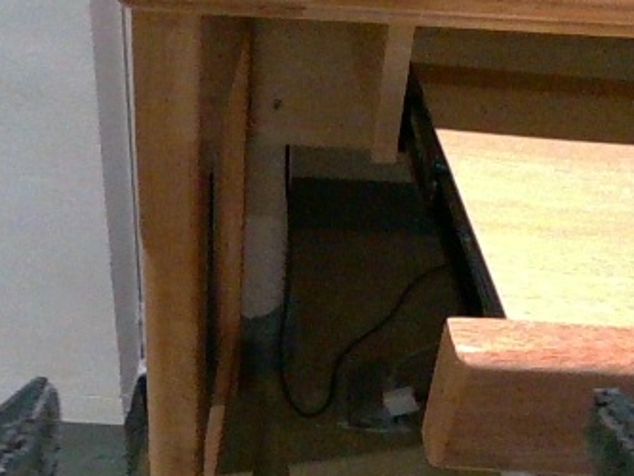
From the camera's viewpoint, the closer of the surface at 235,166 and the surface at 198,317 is the surface at 198,317.
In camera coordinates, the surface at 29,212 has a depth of 75.5 cm.
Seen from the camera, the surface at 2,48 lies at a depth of 67.1 cm.
